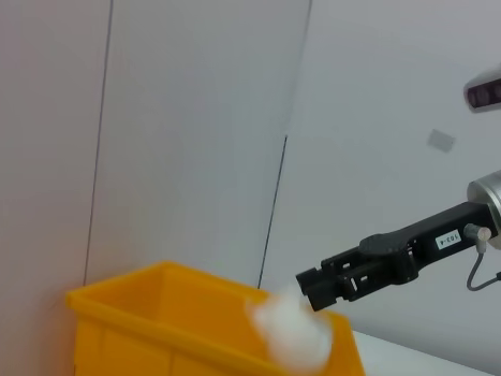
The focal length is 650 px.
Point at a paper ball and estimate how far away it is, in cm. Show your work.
Position in the image: (290, 323)
Edge pixels: (275, 293), (318, 372)
Size in the image = √((318 − 275)² + (372 − 293)²) = 90 px
Real size ≈ 7.6 cm
Depth = focal length × real size / size in the image = 650 × 7.6 / 90 = 54.9 cm
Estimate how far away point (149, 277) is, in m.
0.586
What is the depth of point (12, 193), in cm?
44.3
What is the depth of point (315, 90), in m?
0.854
